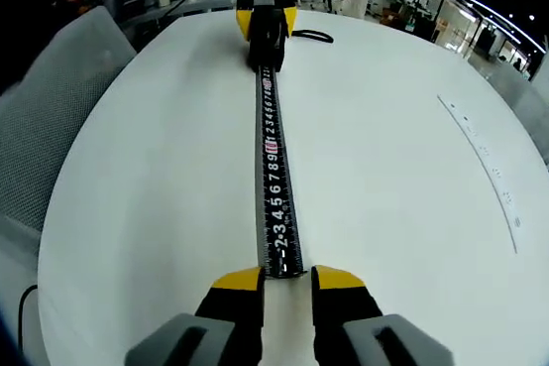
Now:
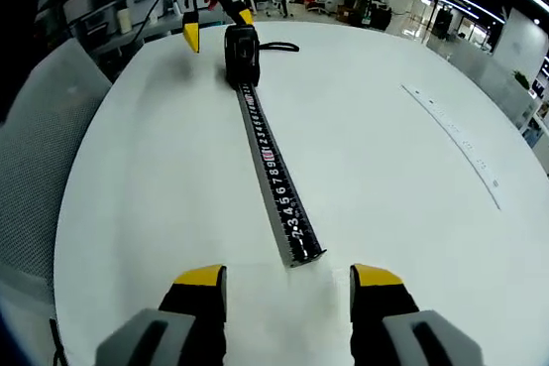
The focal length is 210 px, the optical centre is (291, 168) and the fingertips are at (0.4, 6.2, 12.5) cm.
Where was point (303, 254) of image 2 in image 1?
[281, 269]
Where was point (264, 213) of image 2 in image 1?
[252, 211]
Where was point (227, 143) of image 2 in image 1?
[233, 127]
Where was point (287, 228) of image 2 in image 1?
[271, 235]
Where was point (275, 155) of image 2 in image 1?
[280, 148]
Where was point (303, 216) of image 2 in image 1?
[293, 224]
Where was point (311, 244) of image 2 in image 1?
[293, 259]
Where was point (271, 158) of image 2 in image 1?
[273, 150]
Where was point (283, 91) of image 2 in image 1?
[308, 81]
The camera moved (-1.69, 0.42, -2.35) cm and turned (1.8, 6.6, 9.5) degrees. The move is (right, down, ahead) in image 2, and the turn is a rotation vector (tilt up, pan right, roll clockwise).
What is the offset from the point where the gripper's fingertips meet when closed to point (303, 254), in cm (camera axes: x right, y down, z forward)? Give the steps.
Same point in image 1: (281, 269)
Lens distortion: small
Without the rotation = (281, 269) rotated by (-1.8, -6.6, -9.5) degrees = (274, 280)
Disparity in x = 274 - 303 = -29 px
Pixels from centre = 274 - 291 = -17 px
Depth = (focal length * move right - pixels from centre * move ahead) / disparity = (210 * (-1.69) - (-17) * (-2.35)) / (-29) = (-354.9 - 39.95) / (-29) = -394.85 / (-29) = 13.6 cm
Right of the camera: about 0.9 cm
Down from the camera: about 5.9 cm
Offset = (right, down, depth) - fingertips = (0.9, 5.9, 13.6) - (0.4, 6.2, 12.5) = (0.5, -0.3, 1.1) cm
Between the fingers? maybe
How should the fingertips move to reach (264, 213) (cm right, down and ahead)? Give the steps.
Same point in image 1: (252, 211)
Lens distortion: small
Without the rotation = (252, 211) rotated by (-1.8, -6.6, -9.5) degrees = (235, 227)
Disparity in x = 235 - 264 = -29 px
Pixels from centre = 235 - 291 = -56 px
Depth = (focal length * move right - pixels from centre * move ahead) / disparity = (210 * (-1.69) - (-56) * (-2.35)) / (-29) = (-354.9 - 131.6) / (-29) = -486.5 / (-29) = 16.8 cm
Right of the camera = (x - centre x) * depth / focal length = (264 - 291) * 16.8 / 210 = -2.2 cm
Down from the camera = (y - centre y) * depth / focal length = (213 - 168) * 16.8 / 210 = 3.6 cm
Offset = (right, down, depth) - fingertips = (-2.2, 3.6, 16.8) - (0.4, 6.2, 12.5) = (-2.6, -2.6, 4.3) cm
Between the fingers? no
